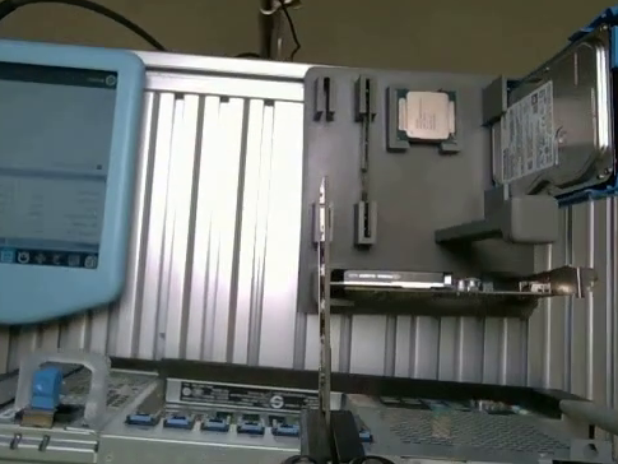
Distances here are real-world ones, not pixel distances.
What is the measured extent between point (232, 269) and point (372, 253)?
4.76 inches

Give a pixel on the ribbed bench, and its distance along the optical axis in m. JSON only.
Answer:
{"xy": [212, 207], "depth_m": 0.435}

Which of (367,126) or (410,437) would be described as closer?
(410,437)

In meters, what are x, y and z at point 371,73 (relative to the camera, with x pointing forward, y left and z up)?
(0.452, -0.055, 0.142)

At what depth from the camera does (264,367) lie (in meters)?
0.41

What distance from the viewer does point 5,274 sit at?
372mm

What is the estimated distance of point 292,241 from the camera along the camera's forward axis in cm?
43.6

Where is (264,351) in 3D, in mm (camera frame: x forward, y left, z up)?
(424, 38, -101)

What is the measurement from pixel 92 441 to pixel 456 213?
33.3cm

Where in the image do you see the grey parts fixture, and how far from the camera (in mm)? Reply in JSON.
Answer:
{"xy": [389, 256], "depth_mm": 434}

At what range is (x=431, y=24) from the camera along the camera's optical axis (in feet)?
4.56

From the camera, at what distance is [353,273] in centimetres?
36.3

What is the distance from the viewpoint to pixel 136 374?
1.319ft

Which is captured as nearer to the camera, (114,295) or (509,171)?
(114,295)

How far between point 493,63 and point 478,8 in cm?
16.3

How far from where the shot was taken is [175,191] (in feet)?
1.42

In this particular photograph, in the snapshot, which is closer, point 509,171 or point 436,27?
point 509,171

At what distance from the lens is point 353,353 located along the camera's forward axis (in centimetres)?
43.3

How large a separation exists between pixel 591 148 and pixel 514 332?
0.20 m

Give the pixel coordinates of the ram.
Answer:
[321,309]
